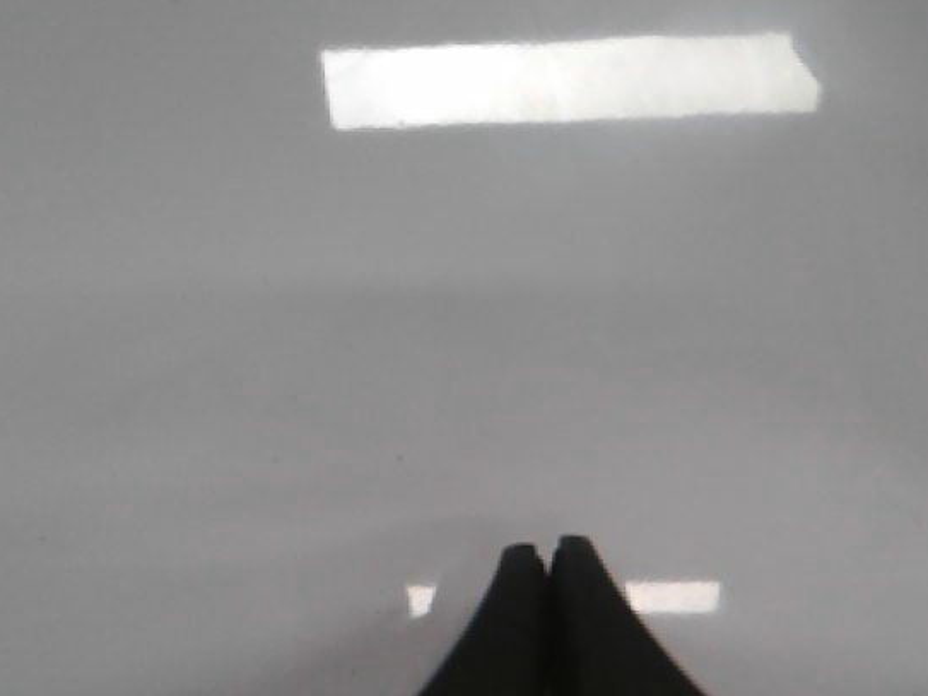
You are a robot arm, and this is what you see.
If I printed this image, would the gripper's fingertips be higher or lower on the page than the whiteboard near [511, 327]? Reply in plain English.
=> In the image, the gripper's fingertips appear lower than the whiteboard near [511, 327].
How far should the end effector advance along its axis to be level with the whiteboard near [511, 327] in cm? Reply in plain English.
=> Measured along the approach axis, the fingertips are short of the whiteboard near [511, 327] by 6.1 centimetres.
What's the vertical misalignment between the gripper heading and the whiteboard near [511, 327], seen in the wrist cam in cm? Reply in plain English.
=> According to the wrist camera, the whiteboard near [511, 327] sits relative to the claw's center line at 2.2 centimetres up.
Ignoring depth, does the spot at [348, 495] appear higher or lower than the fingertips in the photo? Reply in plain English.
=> In the photo, the spot at [348, 495] appears higher than the fingertips.
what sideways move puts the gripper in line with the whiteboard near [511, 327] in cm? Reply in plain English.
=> The side-to-side move that centers the gripper on the whiteboard near [511, 327] is 0.7 centimetres to the left.
